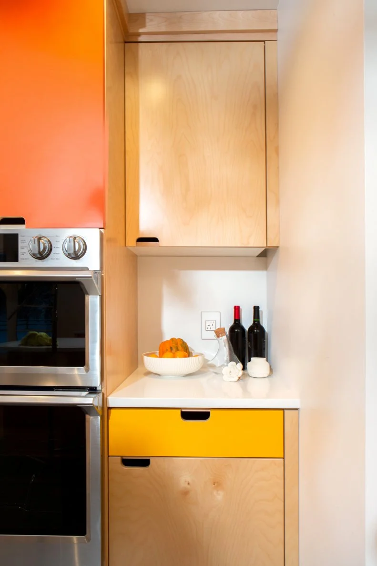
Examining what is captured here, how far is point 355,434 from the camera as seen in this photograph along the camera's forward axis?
795mm

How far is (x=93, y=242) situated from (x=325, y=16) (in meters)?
0.86

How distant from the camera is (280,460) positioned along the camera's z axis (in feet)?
4.01

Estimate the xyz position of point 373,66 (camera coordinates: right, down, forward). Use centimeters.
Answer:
(36, -42, 76)

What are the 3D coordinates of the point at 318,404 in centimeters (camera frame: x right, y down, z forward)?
(34, 32, 104)

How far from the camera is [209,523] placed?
4.00ft

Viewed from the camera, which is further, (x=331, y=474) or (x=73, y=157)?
(x=73, y=157)

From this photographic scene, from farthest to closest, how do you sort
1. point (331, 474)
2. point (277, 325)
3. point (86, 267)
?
point (277, 325) > point (86, 267) > point (331, 474)

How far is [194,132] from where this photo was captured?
156cm

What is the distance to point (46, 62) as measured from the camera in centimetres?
124

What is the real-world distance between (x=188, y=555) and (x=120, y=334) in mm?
748

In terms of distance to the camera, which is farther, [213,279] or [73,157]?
[213,279]

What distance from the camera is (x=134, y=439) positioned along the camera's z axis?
1.24 metres

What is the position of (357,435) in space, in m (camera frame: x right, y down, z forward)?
(0.34, 0.31, 0.79)

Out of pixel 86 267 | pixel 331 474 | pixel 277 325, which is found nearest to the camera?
pixel 331 474

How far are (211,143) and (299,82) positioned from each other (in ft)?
1.36

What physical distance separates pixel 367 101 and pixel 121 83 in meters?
1.04

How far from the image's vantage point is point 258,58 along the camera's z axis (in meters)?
1.57

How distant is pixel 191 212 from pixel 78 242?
1.72 feet

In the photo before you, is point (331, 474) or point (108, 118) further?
point (108, 118)

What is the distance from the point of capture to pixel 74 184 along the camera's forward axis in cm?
123

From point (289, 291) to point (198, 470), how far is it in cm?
67

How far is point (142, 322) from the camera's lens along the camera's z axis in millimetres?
1842
